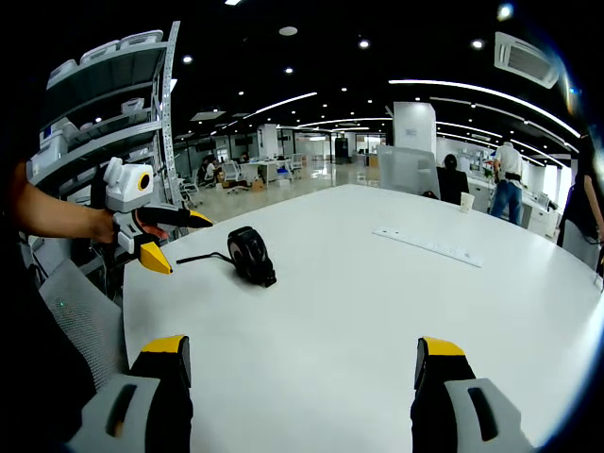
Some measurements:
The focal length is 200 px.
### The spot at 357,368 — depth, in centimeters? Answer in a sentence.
The distance from the camera to the spot at 357,368 is 18.0cm.

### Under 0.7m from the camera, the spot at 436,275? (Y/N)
Y

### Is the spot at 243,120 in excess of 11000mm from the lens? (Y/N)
N

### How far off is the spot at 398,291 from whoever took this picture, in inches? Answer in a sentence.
Looking through the camera, the spot at 398,291 is about 11.3in away.

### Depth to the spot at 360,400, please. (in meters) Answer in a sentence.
The distance between the lens and the spot at 360,400 is 0.144m.

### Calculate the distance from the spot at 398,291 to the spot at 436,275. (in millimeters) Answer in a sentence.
Going straight from the spot at 398,291 to the spot at 436,275 covers 102mm.

